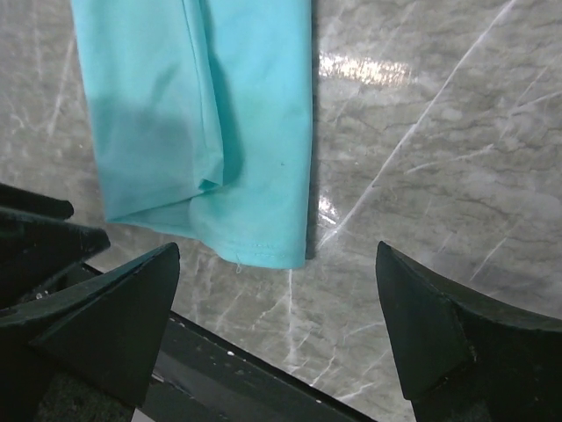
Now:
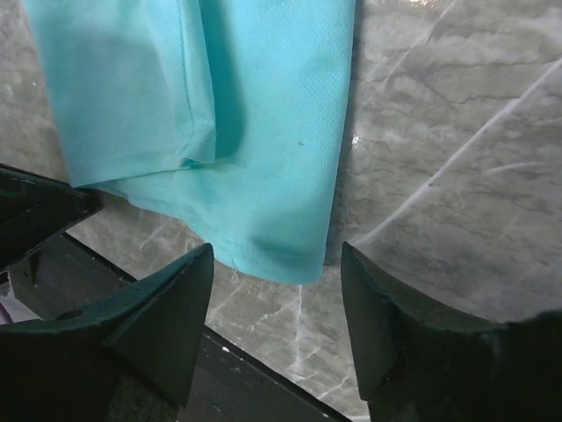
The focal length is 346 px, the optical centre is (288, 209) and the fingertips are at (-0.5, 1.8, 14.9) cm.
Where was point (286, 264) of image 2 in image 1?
[277, 253]
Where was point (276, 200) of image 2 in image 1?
[267, 207]
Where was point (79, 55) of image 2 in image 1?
[122, 121]
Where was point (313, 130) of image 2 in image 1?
[290, 154]
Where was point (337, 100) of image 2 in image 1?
[305, 134]
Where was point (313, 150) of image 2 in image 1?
[292, 167]
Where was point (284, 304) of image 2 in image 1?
[278, 299]
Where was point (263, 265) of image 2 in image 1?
[260, 256]
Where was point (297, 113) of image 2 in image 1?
[279, 145]
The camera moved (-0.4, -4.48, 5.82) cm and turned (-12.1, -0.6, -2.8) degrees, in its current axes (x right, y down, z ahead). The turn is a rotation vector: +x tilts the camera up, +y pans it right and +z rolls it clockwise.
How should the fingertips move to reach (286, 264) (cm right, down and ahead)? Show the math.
Same point in image 1: (277, 253)
Lens distortion: small
Without the rotation = (277, 253) rotated by (12.1, 0.6, 2.8) degrees = (280, 179)
Disparity in y = 179 - 264 = -85 px
Pixels from centre = 179 - 209 = -30 px
Depth = (focal length * move down - pixels from centre * move ahead) / disparity = (346 * (-4.48) - (-30) * 5.82) / (-85) = (-1550.08 - (-174.6)) / (-85) = -1375.48 / (-85) = 16.2 cm
Right of the camera = (x - centre x) * depth / focal length = (286 - 288) * 16.2 / 346 = -0.1 cm
Down from the camera = (y - centre y) * depth / focal length = (264 - 209) * 16.2 / 346 = 2.6 cm
Offset = (right, down, depth) - fingertips = (-0.1, 2.6, 16.2) - (-0.5, 1.8, 14.9) = (0.4, 0.8, 1.3) cm
Between the fingers? maybe
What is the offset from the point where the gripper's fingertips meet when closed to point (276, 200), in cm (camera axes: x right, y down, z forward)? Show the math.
Same point in image 1: (267, 207)
Lens distortion: small
Without the rotation = (267, 207) rotated by (12.1, 0.6, 2.8) degrees = (272, 132)
Disparity in y = 132 - 200 = -68 px
Pixels from centre = 132 - 209 = -77 px
Depth = (focal length * move down - pixels from centre * move ahead) / disparity = (346 * (-4.48) - (-77) * 5.82) / (-68) = (-1550.08 - (-448.14)) / (-68) = -1101.94 / (-68) = 16.2 cm
Right of the camera = (x - centre x) * depth / focal length = (276 - 288) * 16.2 / 346 = -0.6 cm
Down from the camera = (y - centre y) * depth / focal length = (200 - 209) * 16.2 / 346 = -0.4 cm
Offset = (right, down, depth) - fingertips = (-0.6, -0.4, 16.2) - (-0.5, 1.8, 14.9) = (-0.1, -2.2, 1.3) cm
Between the fingers? no
